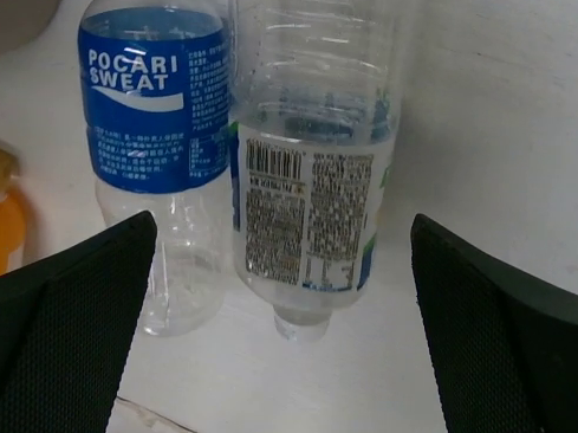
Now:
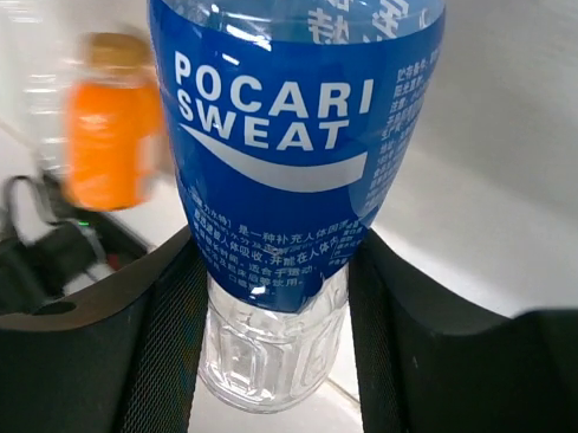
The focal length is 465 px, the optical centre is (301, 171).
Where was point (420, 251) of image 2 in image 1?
hidden
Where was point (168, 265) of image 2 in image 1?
on the gripper
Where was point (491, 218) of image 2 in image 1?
hidden
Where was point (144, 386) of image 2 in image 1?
on the gripper
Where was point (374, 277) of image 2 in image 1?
on the gripper
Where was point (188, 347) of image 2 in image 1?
on the gripper
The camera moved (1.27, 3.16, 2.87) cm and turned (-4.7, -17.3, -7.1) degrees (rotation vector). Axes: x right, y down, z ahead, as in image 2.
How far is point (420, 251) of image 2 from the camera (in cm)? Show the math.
Same point in image 1: hidden, so can't triangulate
Estimated depth ≈ 26.8 cm
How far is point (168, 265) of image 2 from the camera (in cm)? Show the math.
Same point in image 1: it moves with the camera, so can't triangulate
Estimated depth ≈ 9.8 cm
